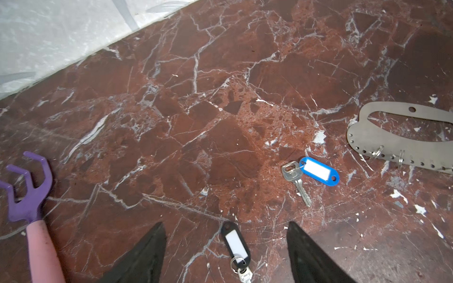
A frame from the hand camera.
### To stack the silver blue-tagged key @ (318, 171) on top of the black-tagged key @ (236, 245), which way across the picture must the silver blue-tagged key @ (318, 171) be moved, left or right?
Left

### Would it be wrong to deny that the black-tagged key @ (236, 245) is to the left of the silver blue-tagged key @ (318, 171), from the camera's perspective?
Yes

